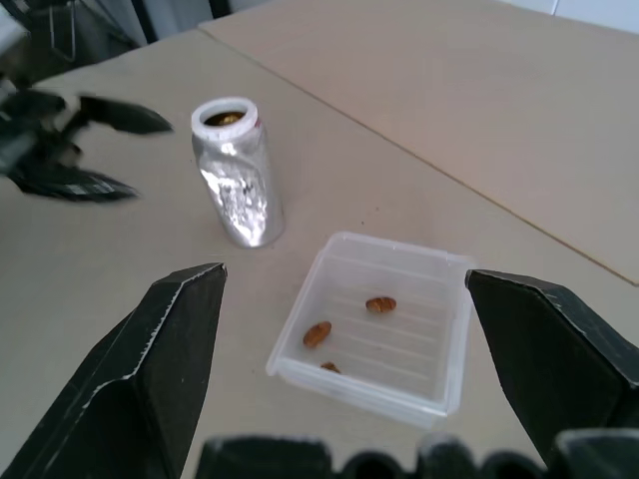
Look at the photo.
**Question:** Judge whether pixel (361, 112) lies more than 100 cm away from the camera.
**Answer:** No.

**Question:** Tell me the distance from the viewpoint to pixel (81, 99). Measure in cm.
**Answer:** 29.5 cm.

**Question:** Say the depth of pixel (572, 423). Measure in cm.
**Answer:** 6.6 cm.

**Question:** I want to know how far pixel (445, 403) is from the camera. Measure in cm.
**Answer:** 23.2 cm.

